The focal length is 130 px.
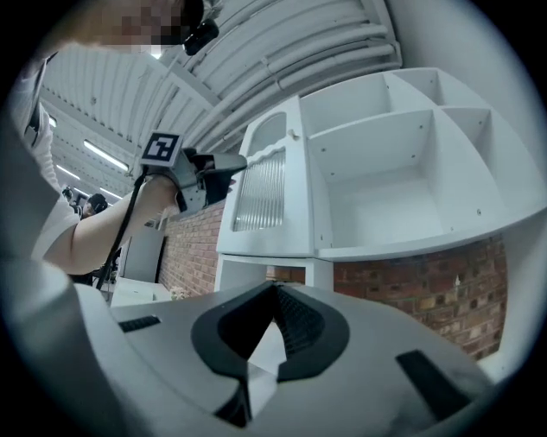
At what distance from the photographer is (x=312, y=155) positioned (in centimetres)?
35.2

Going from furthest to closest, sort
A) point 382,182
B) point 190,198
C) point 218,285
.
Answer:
point 382,182
point 218,285
point 190,198

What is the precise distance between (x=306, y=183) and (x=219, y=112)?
1354 millimetres

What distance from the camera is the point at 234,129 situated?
1205mm

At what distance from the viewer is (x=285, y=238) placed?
0.26m

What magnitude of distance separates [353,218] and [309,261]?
0.994ft

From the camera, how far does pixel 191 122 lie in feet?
4.64

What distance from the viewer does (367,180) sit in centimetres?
42.5

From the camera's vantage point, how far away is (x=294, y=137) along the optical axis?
344 mm

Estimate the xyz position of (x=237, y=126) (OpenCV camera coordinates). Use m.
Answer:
(-0.393, -0.993, 1.202)

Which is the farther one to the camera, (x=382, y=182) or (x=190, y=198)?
(x=382, y=182)

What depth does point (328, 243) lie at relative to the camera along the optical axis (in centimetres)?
35.6

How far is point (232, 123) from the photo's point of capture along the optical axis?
1139 mm

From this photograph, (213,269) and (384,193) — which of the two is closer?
(384,193)

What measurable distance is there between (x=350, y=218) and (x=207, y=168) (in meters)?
0.46

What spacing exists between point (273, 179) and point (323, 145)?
7.37 inches

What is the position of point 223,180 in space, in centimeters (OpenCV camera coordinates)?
(-10.5, -8.1, 25.7)

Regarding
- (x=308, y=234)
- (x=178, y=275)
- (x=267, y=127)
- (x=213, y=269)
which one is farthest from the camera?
(x=178, y=275)

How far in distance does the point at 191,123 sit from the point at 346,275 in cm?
237.9

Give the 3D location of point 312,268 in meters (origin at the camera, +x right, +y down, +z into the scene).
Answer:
(0.070, 0.090, 0.221)

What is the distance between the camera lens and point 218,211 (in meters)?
1.07

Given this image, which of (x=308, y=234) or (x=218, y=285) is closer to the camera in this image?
(x=308, y=234)

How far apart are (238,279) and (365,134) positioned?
592 millimetres
